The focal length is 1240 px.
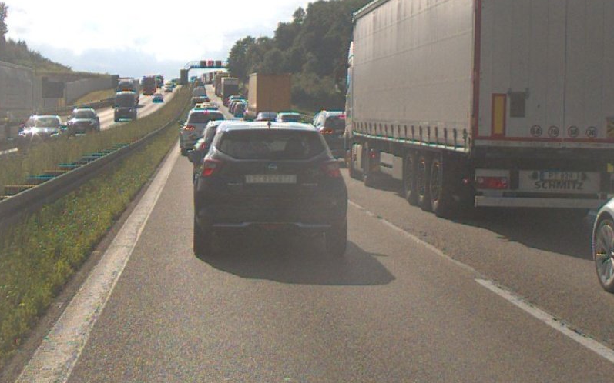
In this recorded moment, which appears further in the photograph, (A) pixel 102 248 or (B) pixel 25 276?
(A) pixel 102 248

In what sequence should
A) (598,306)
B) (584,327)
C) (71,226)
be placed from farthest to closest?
(71,226) > (598,306) > (584,327)

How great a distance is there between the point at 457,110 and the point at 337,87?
15.0 metres

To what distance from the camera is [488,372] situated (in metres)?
7.86

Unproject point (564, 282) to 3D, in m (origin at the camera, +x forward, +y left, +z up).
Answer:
(12.08, -2.44, -0.82)

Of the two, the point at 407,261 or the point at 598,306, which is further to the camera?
the point at 407,261

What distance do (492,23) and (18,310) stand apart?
9.86 meters

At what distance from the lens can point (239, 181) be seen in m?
13.5

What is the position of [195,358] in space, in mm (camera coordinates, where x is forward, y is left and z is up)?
(7989, 716, -1020)

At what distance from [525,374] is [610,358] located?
2.91 ft

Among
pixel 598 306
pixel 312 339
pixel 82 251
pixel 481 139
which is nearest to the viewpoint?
pixel 312 339

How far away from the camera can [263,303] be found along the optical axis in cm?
1036

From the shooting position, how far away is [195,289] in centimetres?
1124

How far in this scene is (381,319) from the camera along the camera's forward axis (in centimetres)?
965

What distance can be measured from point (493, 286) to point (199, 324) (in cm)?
344

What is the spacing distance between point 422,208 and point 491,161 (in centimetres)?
417

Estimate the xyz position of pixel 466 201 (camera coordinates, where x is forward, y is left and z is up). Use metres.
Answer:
(19.62, -2.47, -0.14)

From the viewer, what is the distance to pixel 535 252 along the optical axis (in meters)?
14.7

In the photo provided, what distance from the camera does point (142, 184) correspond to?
25973 mm

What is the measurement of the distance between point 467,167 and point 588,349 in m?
11.1

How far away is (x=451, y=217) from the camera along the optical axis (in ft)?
64.6

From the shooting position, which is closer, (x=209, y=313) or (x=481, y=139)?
(x=209, y=313)

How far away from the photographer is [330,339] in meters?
8.72
